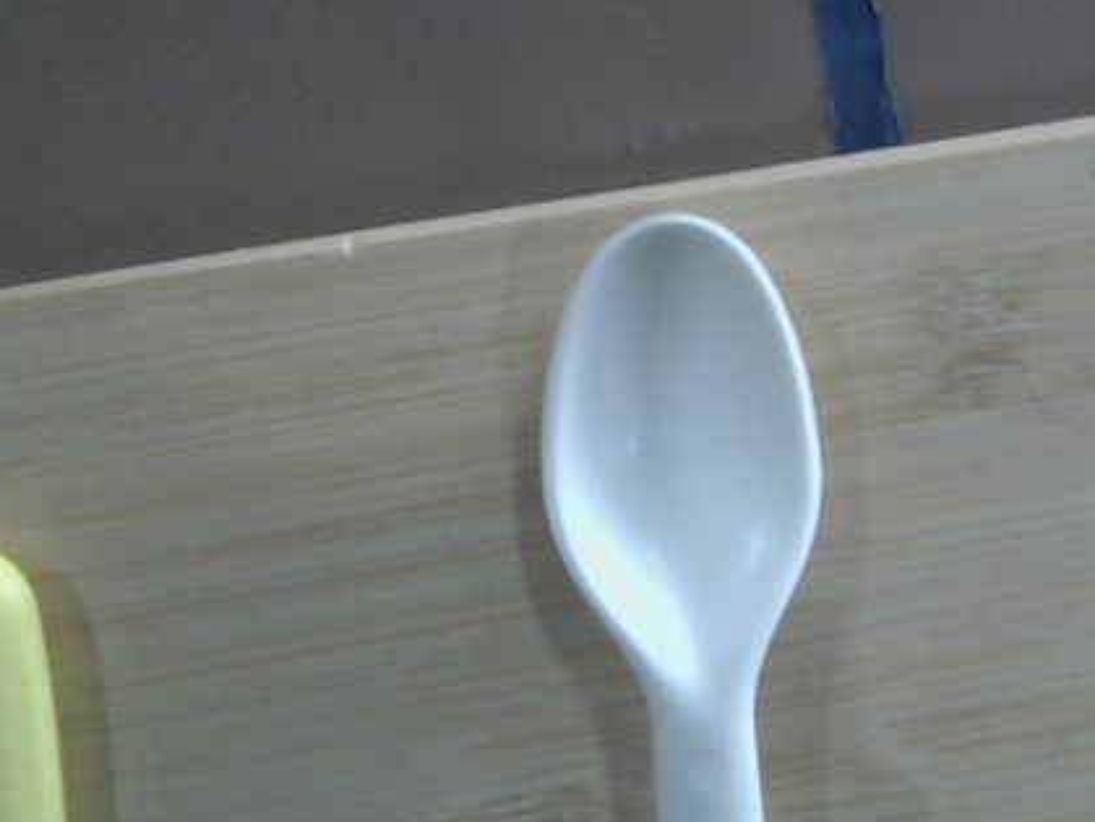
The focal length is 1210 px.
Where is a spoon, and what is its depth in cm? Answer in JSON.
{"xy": [679, 411], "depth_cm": 14.7}
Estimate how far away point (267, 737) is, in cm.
15.0
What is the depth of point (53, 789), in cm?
14.4
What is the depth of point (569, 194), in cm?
16.9
